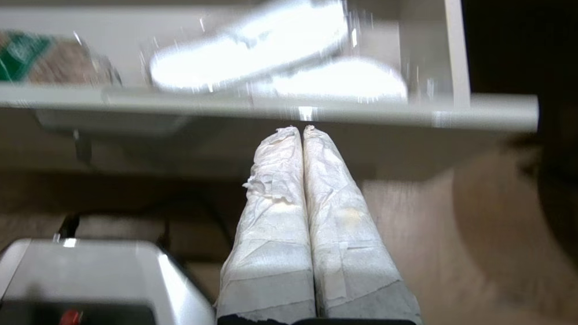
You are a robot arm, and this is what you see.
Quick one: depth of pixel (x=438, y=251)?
82 centimeters from the camera.
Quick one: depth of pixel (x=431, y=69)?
40 centimeters from the camera.
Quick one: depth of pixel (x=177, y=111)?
29 centimeters from the camera.
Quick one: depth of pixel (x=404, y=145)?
35 centimeters from the camera.
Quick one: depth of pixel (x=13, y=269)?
57 centimeters from the camera.
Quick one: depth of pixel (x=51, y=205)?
85 centimeters from the camera.
